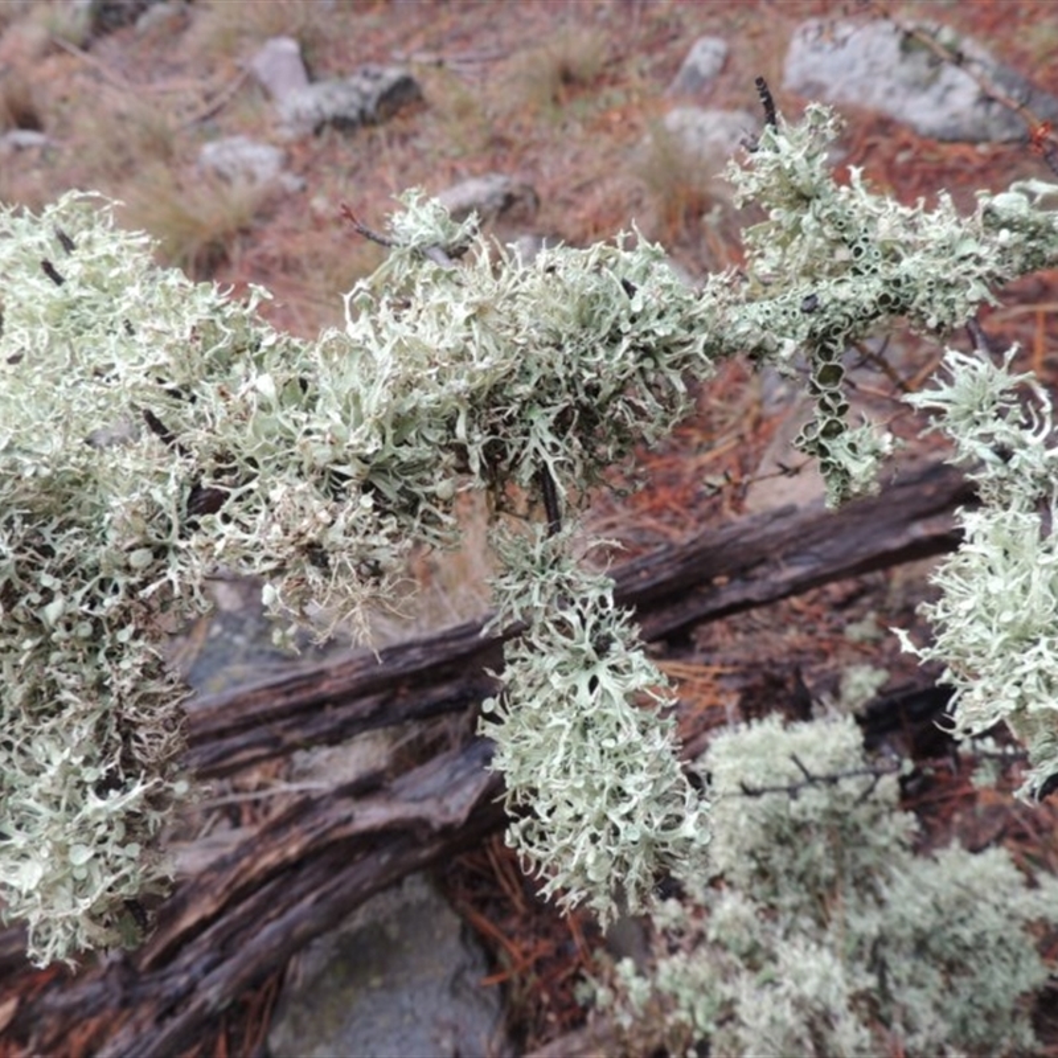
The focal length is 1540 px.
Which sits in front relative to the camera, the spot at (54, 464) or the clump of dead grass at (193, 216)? The spot at (54, 464).
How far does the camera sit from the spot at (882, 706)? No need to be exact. 1.5 meters.
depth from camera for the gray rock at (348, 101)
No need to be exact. 2.6 meters.
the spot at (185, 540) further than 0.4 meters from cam Yes.
